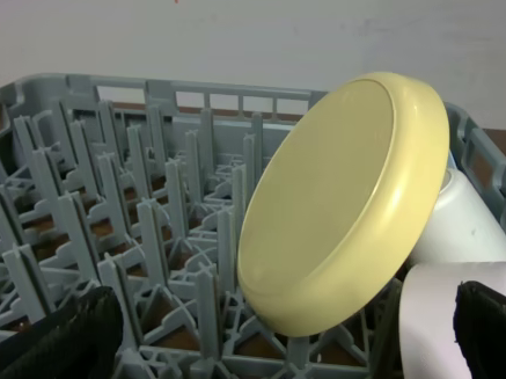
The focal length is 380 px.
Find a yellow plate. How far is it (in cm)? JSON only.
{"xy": [344, 199], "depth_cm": 19.3}
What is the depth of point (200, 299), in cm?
20.6
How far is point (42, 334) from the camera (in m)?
0.06
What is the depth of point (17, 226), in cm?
27.1
